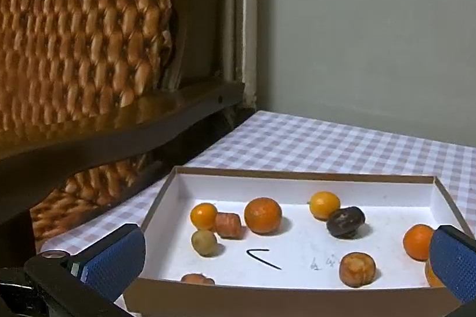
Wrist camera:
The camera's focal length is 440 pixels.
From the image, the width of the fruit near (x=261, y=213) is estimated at 40 millimetres.
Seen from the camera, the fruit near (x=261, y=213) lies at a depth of 461 millimetres.
